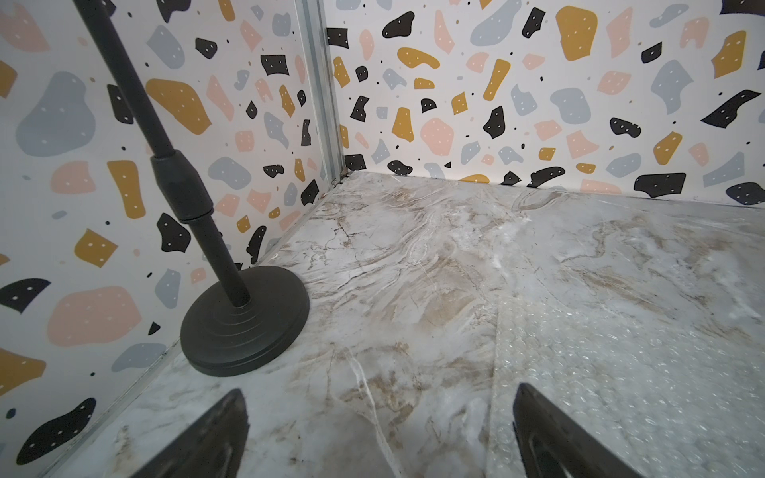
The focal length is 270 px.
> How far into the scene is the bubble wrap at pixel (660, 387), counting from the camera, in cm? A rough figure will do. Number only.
19
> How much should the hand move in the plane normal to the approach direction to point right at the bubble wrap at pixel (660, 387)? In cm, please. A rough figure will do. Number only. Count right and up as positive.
20, -8
